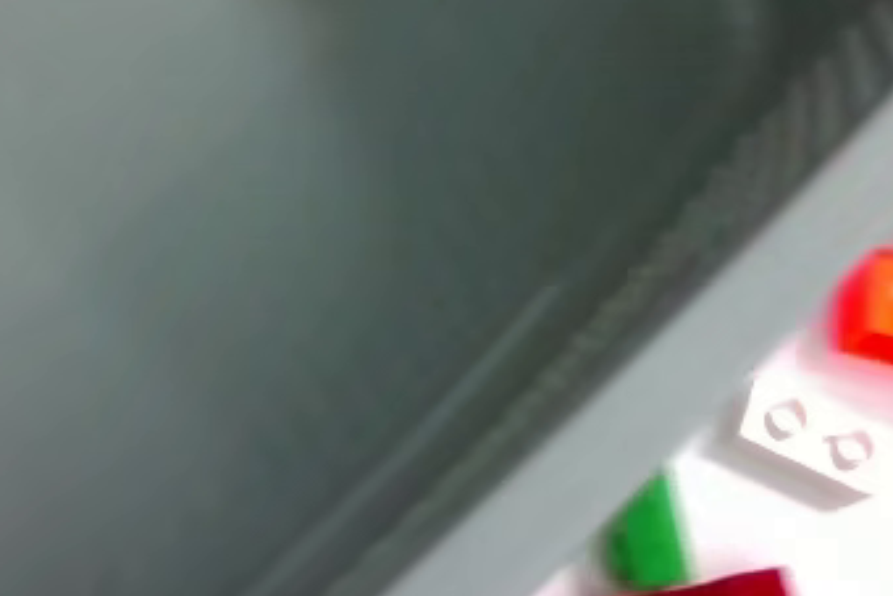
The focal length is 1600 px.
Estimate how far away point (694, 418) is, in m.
0.18
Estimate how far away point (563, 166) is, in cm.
36.6
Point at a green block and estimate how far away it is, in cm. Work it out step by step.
Location: (644, 539)
Edges: (606, 543), (678, 528)
Size in the image = √((678 − 606)² + (543 − 528)²) = 74 px
True size ≈ 1.5 cm
Depth = focal length × true size / size in the image = 1600 × 1.5 / 74 = 32.4 cm
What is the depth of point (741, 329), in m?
0.19
